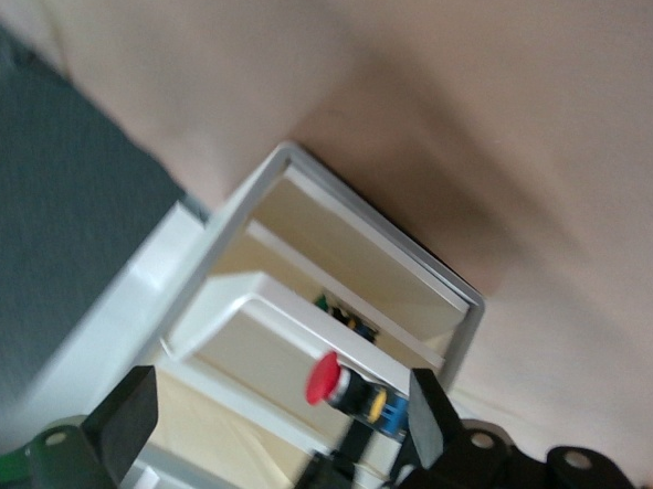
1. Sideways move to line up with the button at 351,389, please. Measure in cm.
4.0 centimetres to the right
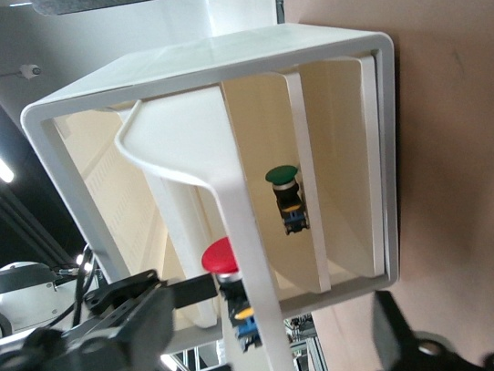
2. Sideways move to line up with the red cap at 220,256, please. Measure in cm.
4.1 centimetres to the left
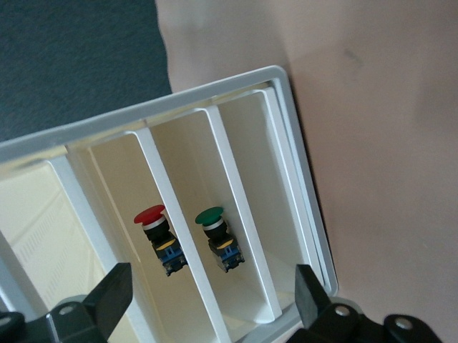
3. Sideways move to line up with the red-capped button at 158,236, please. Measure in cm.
7.1 centimetres to the left
